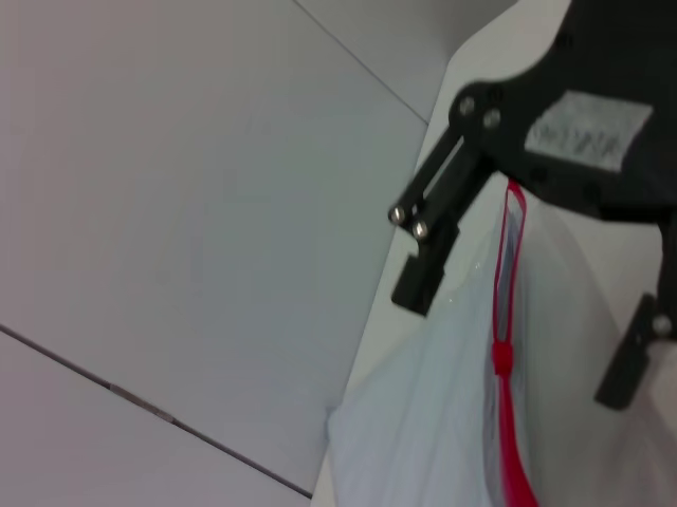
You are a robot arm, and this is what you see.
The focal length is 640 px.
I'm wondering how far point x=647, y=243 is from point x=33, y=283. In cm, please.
Point x=647, y=243 lies at a distance from point x=33, y=283 of about 34.8 cm.
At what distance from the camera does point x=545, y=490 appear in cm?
Point x=545, y=490 lies at roughly 30.3 cm from the camera.
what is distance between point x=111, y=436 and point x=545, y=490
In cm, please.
The actual distance between point x=111, y=436 and point x=545, y=490 is close to 24.7 cm.
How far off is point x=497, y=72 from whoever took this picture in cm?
Point x=497, y=72 lies at roughly 61.2 cm from the camera.
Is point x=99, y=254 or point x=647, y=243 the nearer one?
For point x=99, y=254 versus point x=647, y=243, closer to the camera is point x=647, y=243.
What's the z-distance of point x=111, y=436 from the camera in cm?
Point x=111, y=436 sits 39.0 cm from the camera.
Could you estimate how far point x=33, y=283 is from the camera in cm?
The distance from the camera to point x=33, y=283 comes out to 38.5 cm.
